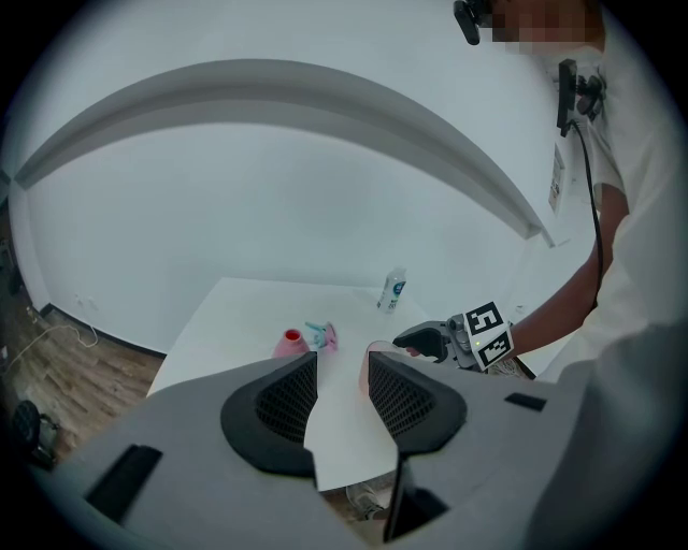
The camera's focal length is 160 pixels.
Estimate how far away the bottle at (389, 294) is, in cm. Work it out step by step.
Real span ≈ 16.4 cm
Endpoints: (383, 311), (400, 268)
Apparent span = √((400 − 383)² + (311 − 268)²) = 46 px
Distance = focal length × real span / apparent span = 160 × 16.4 / 46 = 57.0 cm
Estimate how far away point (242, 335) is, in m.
0.345
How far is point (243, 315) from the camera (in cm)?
40.5
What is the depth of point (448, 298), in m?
0.956
